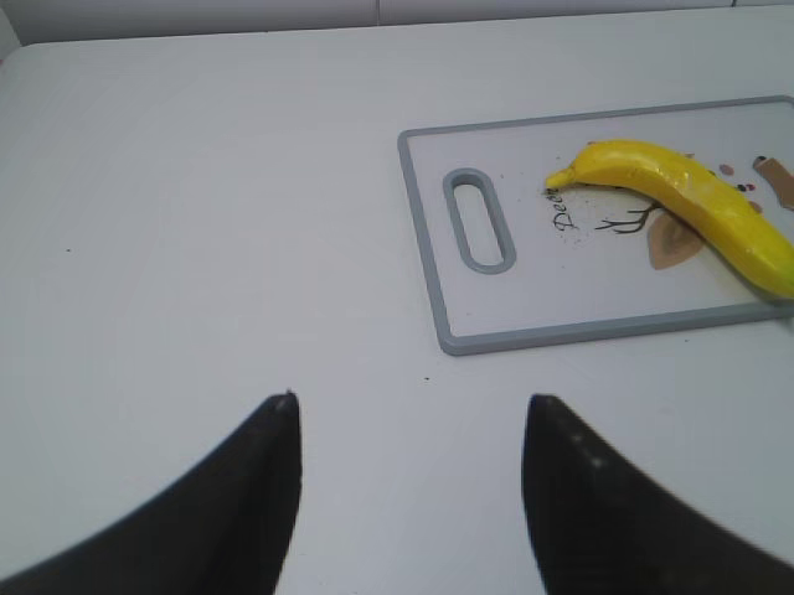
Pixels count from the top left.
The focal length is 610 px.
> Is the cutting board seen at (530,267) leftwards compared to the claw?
no
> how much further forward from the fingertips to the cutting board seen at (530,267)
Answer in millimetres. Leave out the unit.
309
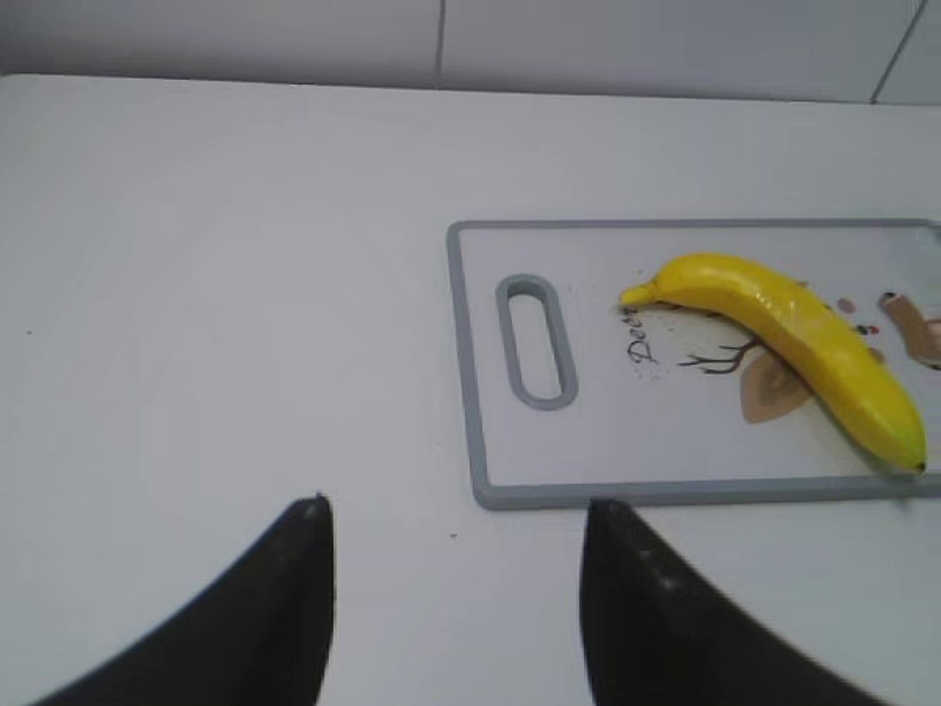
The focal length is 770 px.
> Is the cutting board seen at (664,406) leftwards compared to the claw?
no
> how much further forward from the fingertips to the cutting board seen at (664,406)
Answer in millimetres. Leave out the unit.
304
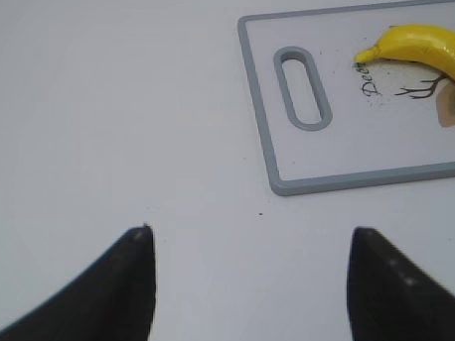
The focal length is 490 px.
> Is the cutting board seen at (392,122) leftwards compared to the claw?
no
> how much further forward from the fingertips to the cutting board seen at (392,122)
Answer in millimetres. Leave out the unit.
312
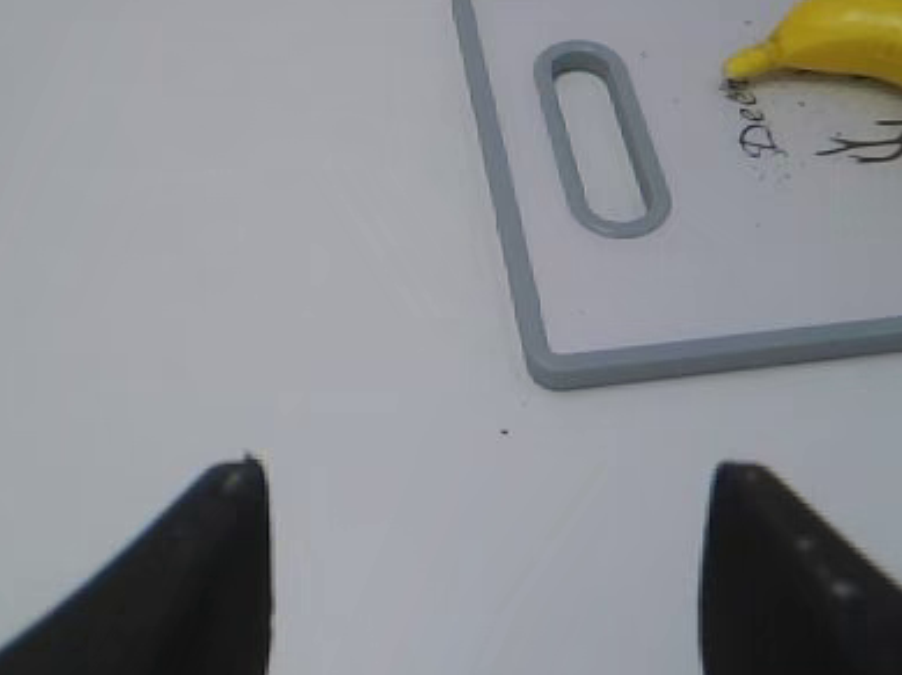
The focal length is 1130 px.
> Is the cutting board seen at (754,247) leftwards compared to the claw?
no
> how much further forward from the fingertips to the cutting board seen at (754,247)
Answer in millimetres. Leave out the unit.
301
